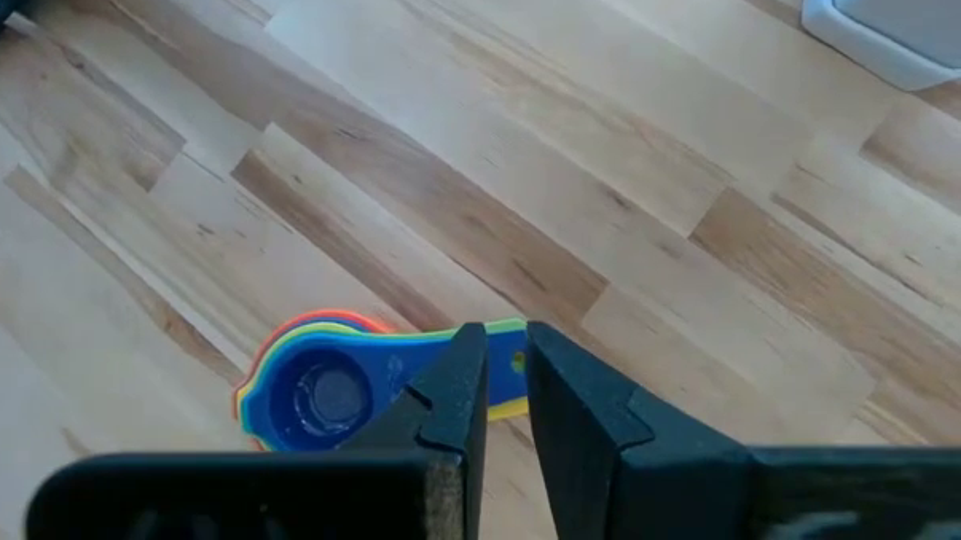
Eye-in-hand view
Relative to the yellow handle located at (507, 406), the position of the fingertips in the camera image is higher.
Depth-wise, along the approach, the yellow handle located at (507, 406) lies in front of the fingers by 0.10 m.
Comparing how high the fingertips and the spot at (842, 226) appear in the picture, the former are lower.
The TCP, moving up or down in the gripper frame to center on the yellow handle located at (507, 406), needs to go 0.09 m down.
